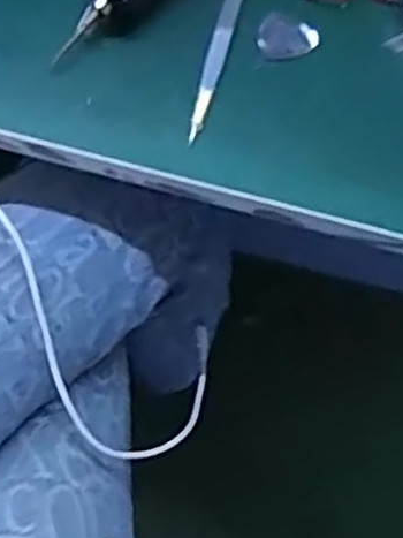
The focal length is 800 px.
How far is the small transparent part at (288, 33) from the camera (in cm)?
44.5
